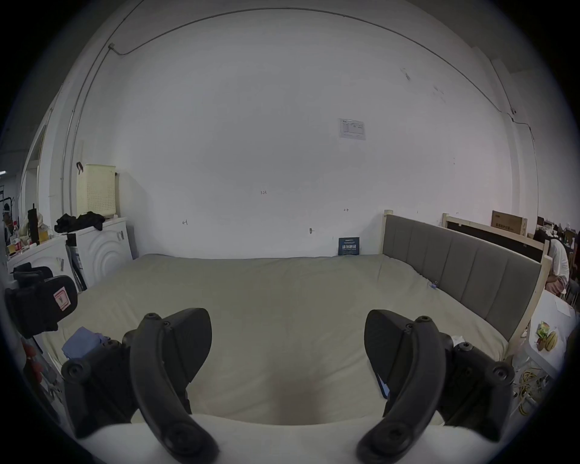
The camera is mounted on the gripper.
**is the surface at (332, 242) closer than 3 metres to the camera
Answer yes or no.**
yes

**The surface at (349, 95) is how far from the camera? Roughly is fine. Answer in a sentence.**
The surface at (349, 95) sits 1.04 metres from the camera.

**So how much further back is the surface at (281, 244) than the surface at (307, 355), then? Roughly is fine. Answer in a sentence.**
How much farther the surface at (281, 244) is than the surface at (307, 355) from the camera: 0.84 metres.

**I want to know how far the surface at (349, 95) is from the surface at (307, 355). Roughly is fine. Answer in a sentence.**
The straight-line distance between the surface at (349, 95) and the surface at (307, 355) is 1.63 metres.

**Quick one: depth of the surface at (319, 296)? Roughly is fine. Answer in a sentence.**
The surface at (319, 296) appears at a camera distance of 0.71 metres.

**How much distance separates the camera from the surface at (239, 352)? Roughly is fine. Answer in a sentence.**
The range from the camera to the surface at (239, 352) is 0.41 metres.

**Give me the range from the camera to the surface at (435, 232). Roughly is fine. Answer in a sentence.**
Measured from the camera, the surface at (435, 232) is 0.67 metres away.

